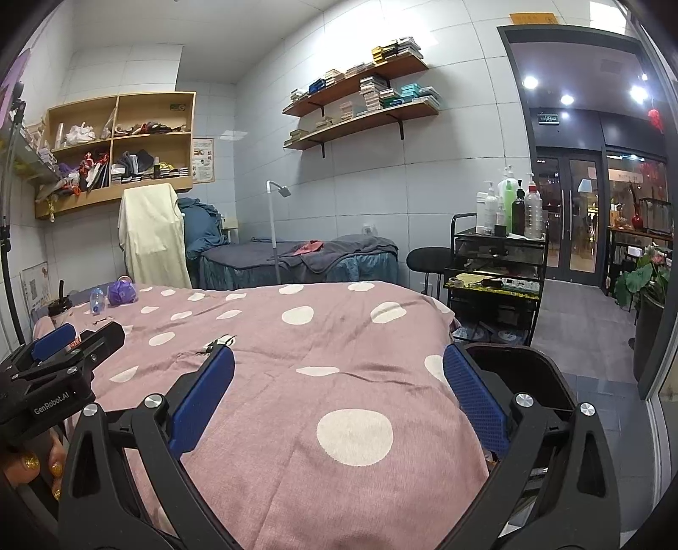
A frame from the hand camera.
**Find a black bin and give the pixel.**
(521, 372)

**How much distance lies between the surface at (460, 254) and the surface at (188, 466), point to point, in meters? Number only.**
0.920

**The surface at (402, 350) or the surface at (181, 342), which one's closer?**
surface at (402, 350)

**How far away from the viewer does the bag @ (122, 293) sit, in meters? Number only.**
0.756

